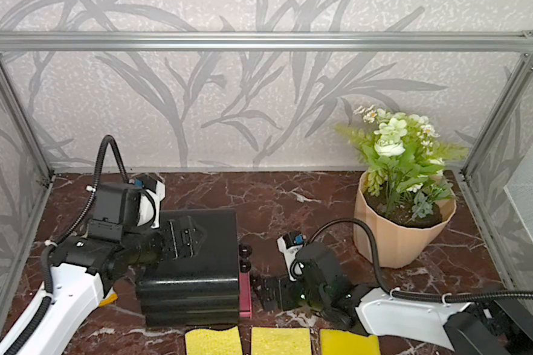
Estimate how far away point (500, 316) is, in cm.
53.4
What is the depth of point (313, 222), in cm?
112.2
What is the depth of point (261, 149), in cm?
122.7
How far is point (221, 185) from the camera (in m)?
1.206
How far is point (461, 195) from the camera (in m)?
1.184
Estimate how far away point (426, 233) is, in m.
0.903
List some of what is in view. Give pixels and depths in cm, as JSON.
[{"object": "yellow cellulose sponge", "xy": [269, 346], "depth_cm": 90.1}, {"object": "wavy yellow cloth sponge", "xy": [202, 345], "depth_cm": 89.4}, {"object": "green artificial plant", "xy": [395, 150], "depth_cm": 85.2}]
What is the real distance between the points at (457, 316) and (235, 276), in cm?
39.6
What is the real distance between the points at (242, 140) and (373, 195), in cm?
38.6
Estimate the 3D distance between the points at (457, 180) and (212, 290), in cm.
80.3
